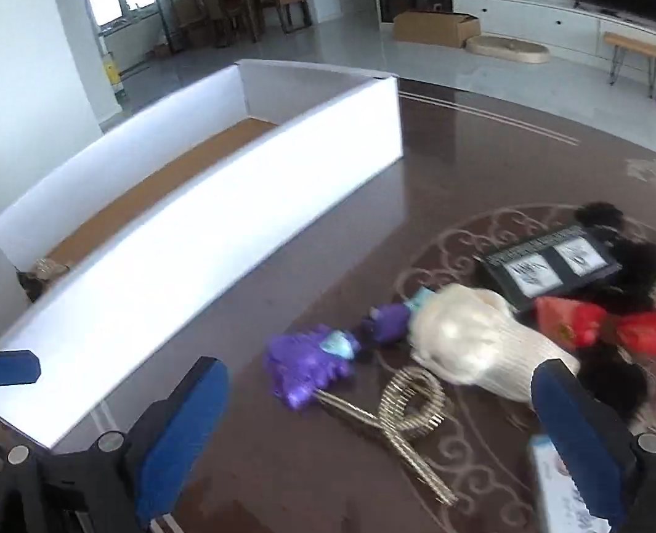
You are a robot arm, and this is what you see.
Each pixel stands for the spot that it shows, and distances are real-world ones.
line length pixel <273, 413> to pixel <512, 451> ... 6.2 inches
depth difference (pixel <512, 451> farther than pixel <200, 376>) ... 3.4 inches
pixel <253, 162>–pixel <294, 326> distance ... 5.2 inches
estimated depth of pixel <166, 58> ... 169.3 inches
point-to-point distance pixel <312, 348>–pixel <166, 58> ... 214.5 inches
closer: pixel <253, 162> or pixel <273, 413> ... pixel <273, 413>
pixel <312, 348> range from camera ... 9.7 inches
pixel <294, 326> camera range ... 11.4 inches
